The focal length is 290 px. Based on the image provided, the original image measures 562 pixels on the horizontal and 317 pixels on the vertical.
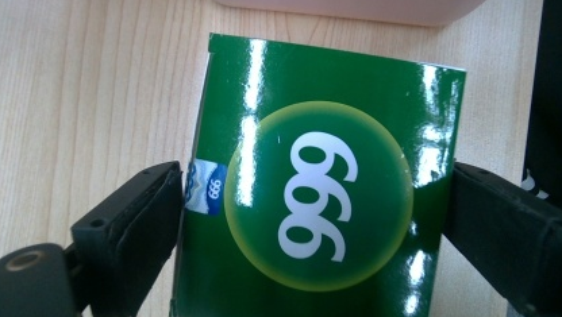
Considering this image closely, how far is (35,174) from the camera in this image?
0.163m

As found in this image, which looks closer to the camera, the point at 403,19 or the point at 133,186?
the point at 133,186

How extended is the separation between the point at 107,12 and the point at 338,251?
0.576 feet

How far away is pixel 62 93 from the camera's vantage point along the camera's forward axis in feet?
0.535

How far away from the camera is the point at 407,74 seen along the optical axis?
0.249ft

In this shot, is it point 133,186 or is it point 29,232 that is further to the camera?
point 29,232

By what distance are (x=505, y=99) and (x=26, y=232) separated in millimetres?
276

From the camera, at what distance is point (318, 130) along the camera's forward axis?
0.271 feet

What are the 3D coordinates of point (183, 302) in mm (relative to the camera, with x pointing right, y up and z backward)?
(-26, -39, -78)

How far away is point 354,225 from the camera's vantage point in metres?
0.082

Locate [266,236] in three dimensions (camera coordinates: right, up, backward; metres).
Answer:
(-0.004, -0.022, -0.083)

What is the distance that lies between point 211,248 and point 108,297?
0.083 feet

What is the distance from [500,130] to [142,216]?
178 millimetres

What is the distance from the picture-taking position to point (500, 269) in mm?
69

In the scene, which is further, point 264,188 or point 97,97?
point 97,97

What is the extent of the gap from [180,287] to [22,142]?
0.506 ft

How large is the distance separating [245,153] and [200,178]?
0.57 inches

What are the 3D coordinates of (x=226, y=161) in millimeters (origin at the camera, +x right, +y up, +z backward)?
(-15, -1, -83)

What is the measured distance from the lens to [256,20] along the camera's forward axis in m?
0.160

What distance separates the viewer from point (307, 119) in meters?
0.083

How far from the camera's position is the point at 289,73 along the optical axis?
0.271ft
